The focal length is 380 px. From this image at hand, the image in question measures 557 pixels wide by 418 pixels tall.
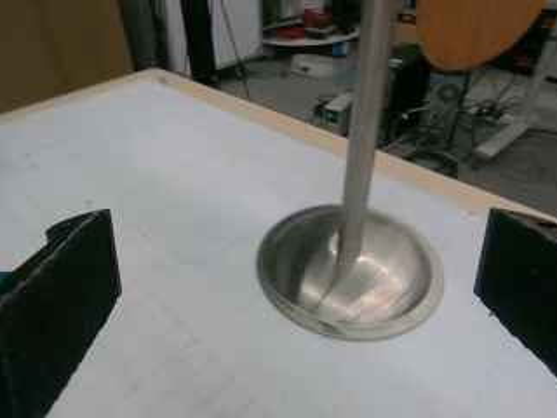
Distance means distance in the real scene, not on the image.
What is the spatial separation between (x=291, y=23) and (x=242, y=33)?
478mm

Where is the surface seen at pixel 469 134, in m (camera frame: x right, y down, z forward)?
(0.873, -0.341, 1.788)

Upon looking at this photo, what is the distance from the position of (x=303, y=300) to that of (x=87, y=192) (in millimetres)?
271

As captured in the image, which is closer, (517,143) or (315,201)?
(315,201)

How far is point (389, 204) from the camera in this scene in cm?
37.7

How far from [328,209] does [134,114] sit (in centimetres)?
36.5

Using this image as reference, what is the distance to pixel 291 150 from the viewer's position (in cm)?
46.5

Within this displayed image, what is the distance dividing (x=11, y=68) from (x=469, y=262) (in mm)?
1926

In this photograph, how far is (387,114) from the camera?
1.622 meters

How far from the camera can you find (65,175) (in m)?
0.434

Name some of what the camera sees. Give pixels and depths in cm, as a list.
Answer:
- pole [364,122]: 23.3 cm

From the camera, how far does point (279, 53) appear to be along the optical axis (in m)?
2.795

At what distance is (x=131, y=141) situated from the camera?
1.625 feet

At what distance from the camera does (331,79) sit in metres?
2.446

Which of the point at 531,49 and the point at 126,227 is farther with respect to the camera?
the point at 531,49

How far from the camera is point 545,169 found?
5.131 feet

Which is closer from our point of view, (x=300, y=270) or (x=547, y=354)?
(x=547, y=354)

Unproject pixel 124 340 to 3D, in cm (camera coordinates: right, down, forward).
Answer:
(-10.9, 9.3, 26.0)
